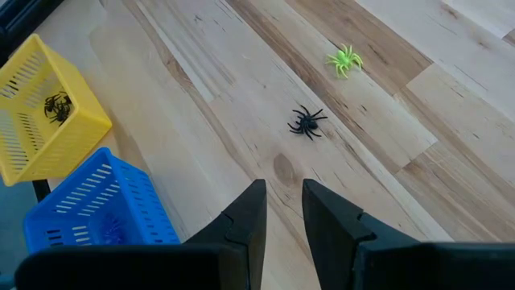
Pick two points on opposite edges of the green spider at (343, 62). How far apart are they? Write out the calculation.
True span ~ 2.2 cm
Opposite edges: (336, 68), (355, 53)
Span in the image = sqrt((355 - 336)**2 + (68 - 53)**2) = 24 px
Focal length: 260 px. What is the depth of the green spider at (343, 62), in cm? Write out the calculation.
Distance from the camera = focal length * true span / span in the image = 260 * 2.2 / 24 = 23.8 cm
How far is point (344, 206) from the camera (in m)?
0.079
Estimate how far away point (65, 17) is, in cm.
39.9
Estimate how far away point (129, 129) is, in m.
0.304
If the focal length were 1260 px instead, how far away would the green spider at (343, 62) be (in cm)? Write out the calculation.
Distance from the camera = focal length * true span / span in the image = 1260 * 2.2 / 24 = 115.5 cm
